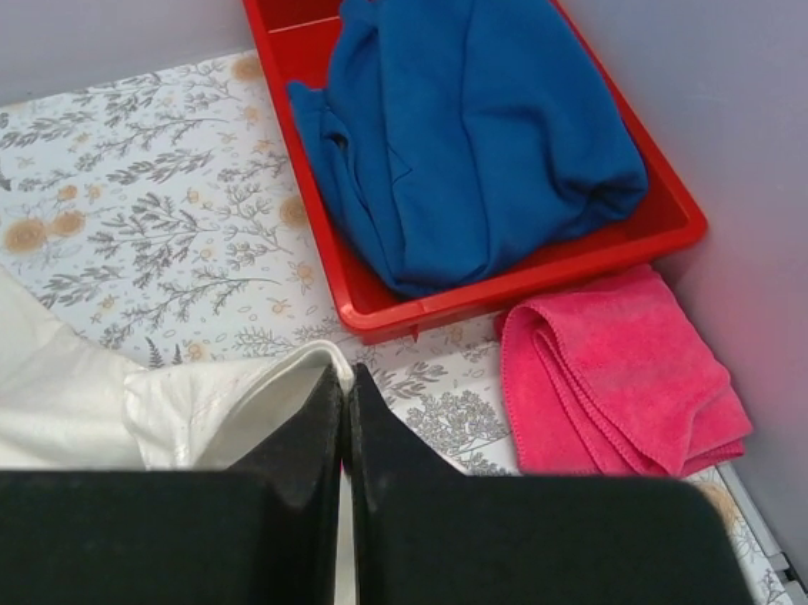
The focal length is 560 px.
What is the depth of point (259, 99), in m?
0.60
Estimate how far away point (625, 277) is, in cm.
45.6
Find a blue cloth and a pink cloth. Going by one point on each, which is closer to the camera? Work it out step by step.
Blue cloth: pixel (467, 141), depth ~ 46.2 cm
Pink cloth: pixel (615, 391), depth ~ 41.5 cm
Comparison: 41.5 < 46.2
Closer: pink cloth
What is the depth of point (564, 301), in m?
0.43
